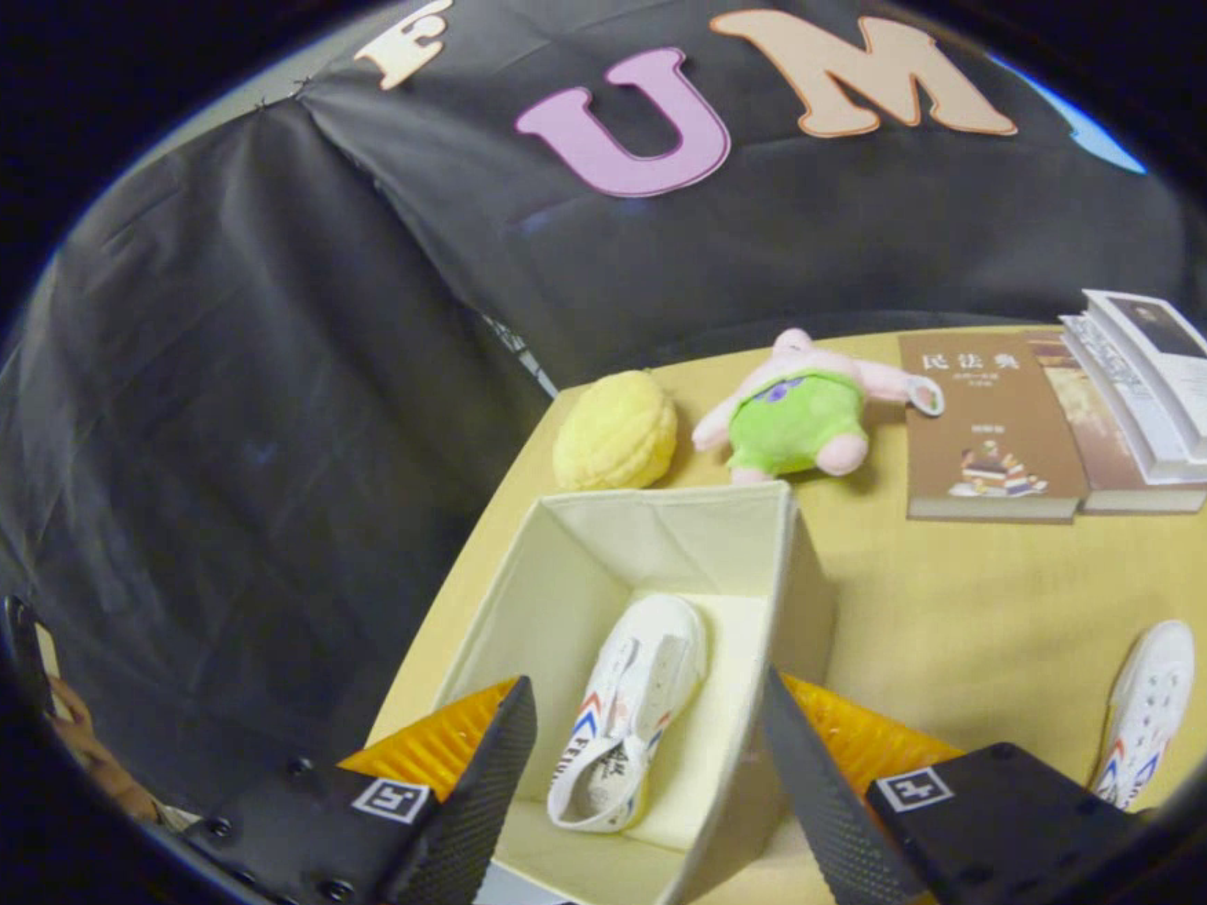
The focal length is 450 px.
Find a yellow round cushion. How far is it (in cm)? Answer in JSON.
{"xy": [613, 430], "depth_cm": 50.7}
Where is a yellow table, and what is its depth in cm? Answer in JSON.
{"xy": [972, 620], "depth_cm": 27.7}
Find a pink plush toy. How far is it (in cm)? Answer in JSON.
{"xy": [802, 409], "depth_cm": 37.1}
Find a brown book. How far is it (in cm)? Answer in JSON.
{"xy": [989, 427], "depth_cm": 33.0}
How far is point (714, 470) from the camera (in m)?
0.518
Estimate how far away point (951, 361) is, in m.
0.404
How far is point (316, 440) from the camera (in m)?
0.569
